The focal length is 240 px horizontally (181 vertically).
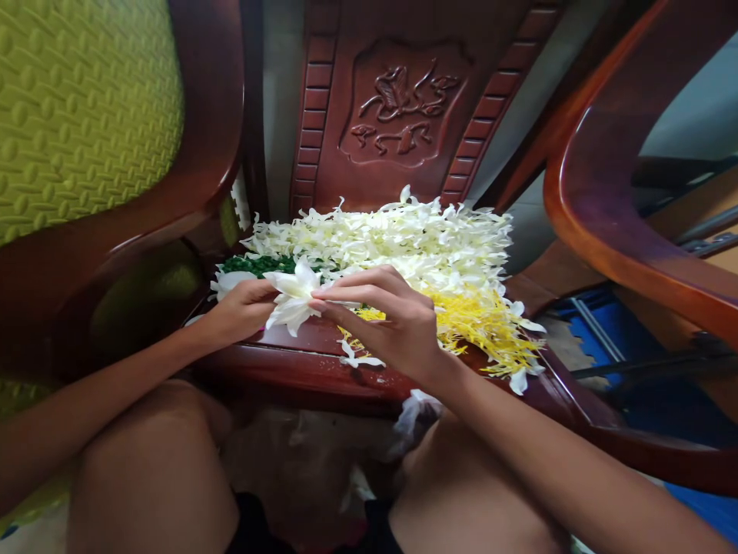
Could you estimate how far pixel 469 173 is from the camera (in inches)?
23.24

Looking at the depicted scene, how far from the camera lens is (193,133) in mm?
395

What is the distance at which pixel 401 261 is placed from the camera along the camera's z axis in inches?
22.09

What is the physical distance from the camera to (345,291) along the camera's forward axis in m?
0.180

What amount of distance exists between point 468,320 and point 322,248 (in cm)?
33.8

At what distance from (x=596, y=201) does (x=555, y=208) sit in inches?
1.99

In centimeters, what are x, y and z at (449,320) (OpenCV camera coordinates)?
(12.4, 9.3, 44.5)

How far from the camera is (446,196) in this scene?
609 millimetres

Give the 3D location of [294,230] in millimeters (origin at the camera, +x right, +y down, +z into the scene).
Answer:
(-172, -142, 537)

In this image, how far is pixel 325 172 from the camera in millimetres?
547

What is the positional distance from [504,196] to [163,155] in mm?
743

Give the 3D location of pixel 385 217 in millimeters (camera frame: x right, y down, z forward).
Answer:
(30, -172, 558)

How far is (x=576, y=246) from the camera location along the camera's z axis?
18.79 inches

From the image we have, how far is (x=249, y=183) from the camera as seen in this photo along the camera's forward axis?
55.5 centimetres

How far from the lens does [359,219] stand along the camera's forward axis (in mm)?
558
